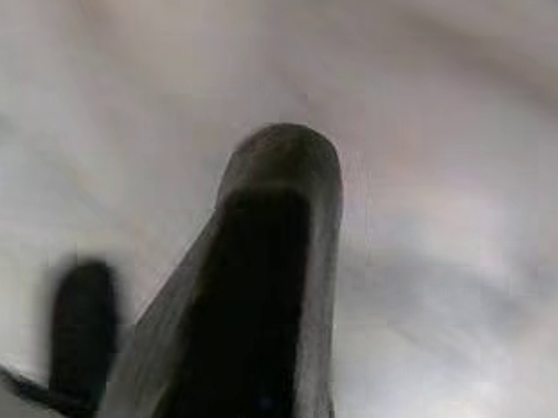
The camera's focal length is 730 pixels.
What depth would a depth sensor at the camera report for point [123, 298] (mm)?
637

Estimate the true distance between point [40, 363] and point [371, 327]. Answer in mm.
278

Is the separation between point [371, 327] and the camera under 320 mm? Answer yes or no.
no

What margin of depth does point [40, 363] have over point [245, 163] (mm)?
564

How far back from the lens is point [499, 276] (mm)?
597

